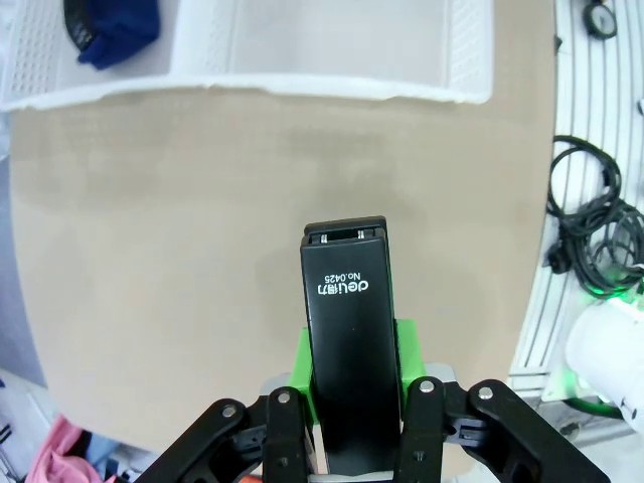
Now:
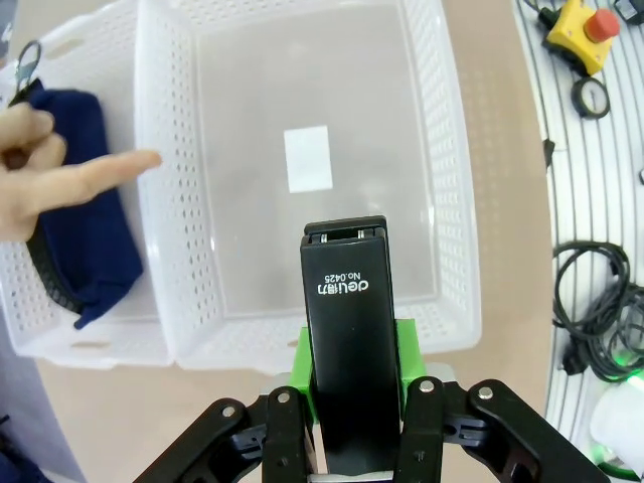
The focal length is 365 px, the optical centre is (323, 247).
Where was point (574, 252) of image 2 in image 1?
[569, 146]
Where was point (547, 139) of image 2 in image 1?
[556, 34]
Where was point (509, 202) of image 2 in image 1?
[518, 37]
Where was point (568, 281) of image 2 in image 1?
[561, 172]
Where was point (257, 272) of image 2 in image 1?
[273, 42]
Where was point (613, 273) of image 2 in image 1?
[605, 183]
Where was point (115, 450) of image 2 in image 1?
[66, 254]
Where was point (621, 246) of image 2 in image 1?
[614, 159]
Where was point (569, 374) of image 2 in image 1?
[553, 272]
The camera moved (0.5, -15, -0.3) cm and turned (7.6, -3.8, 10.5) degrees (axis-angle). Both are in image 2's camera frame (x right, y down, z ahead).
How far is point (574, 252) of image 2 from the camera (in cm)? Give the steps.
Match in image 1: (569, 146)
Lens distortion: too large to triangulate
Depth by eye ≈ 40.3 cm
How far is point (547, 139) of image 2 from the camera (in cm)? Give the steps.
Match in image 1: (556, 34)
Lens distortion: too large to triangulate
Depth by eye ≈ 37.9 cm
